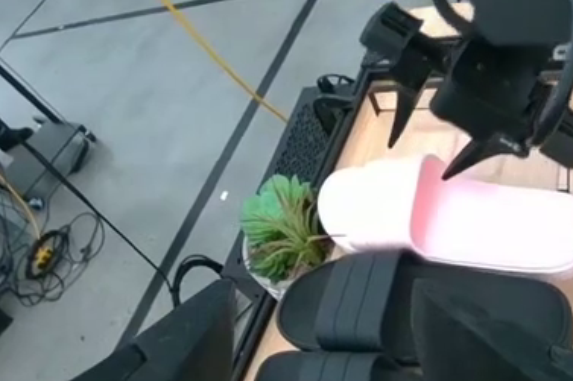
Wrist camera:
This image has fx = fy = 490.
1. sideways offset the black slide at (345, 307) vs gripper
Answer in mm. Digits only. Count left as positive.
-40
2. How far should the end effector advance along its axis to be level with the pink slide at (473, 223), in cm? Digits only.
30.0
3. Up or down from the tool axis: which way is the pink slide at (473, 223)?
down
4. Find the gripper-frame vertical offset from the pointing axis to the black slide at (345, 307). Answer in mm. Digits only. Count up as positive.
-150
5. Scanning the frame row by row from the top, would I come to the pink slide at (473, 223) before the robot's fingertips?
yes
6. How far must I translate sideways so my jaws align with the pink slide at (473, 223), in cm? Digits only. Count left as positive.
-15.2
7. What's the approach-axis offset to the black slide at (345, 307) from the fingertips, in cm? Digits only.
25.9
